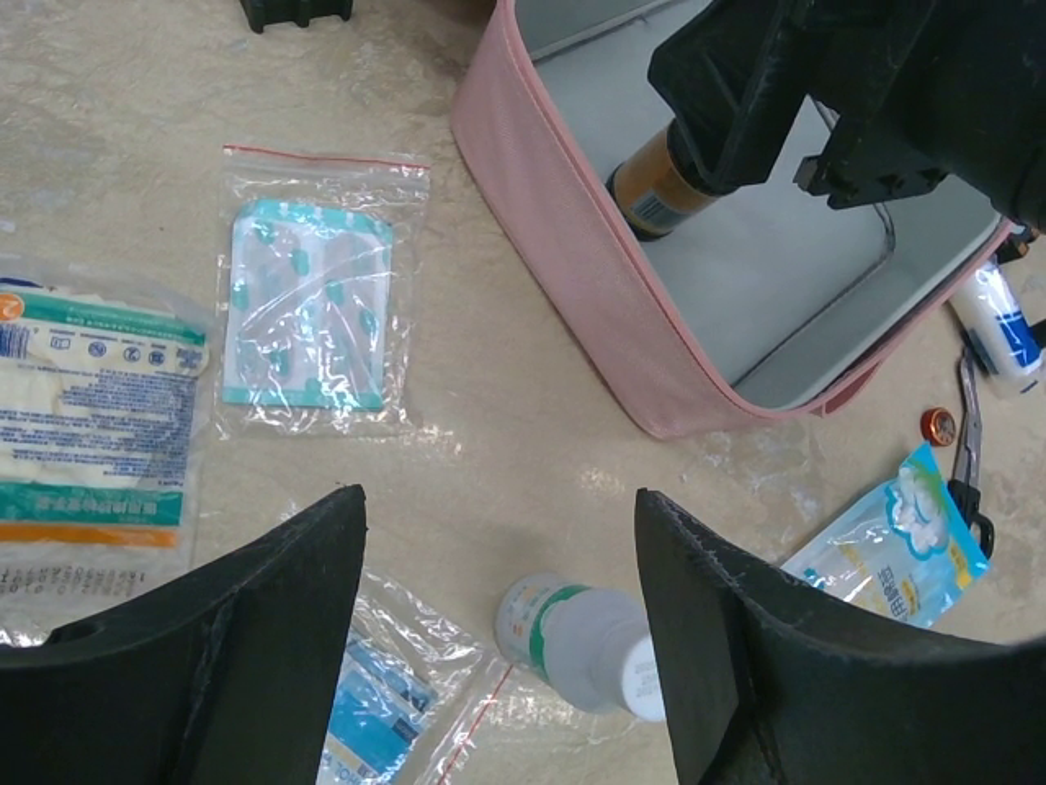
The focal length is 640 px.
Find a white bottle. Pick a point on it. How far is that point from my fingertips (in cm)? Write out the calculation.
Where the fingertips would meet: pixel (498, 503), depth ≈ 14.8 cm
White bottle: pixel (582, 636), depth ≈ 22.7 cm
Forward = object depth - fingertip depth = 22.7 - 14.8 = 7.9 cm
Right of the fingertips ≈ 2.6 cm
Down from the fingertips ≈ 6.1 cm
Straight-line distance = √(forward² + right² + down²) = √(7.9² + 2.6² + 6.1²) = 10.3 cm
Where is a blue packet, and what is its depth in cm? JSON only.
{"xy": [899, 555], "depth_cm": 37.3}
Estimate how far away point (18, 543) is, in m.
0.226
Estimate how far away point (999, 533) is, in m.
0.433
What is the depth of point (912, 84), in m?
0.168
